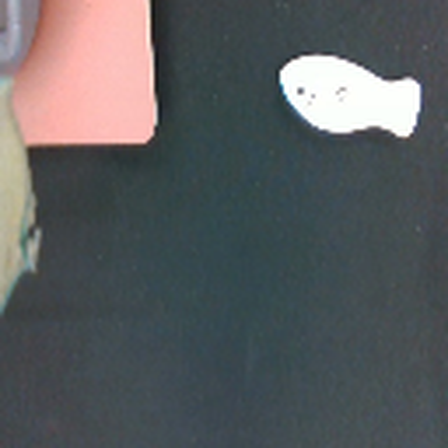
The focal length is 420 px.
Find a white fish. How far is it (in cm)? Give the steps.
Location: (351, 96)
Opposite edges: (284, 92), (416, 98)
Span in pixels = sqrt((416 - 284)**2 + (98 - 92)**2) = 132 px
Actual span ~ 9.1 cm
Depth = focal length * actual span / span in pixels = 420 * 9.1 / 132 = 29.0 cm
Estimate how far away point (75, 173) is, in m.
0.303
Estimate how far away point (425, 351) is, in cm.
35.9
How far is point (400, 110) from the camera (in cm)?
29.2
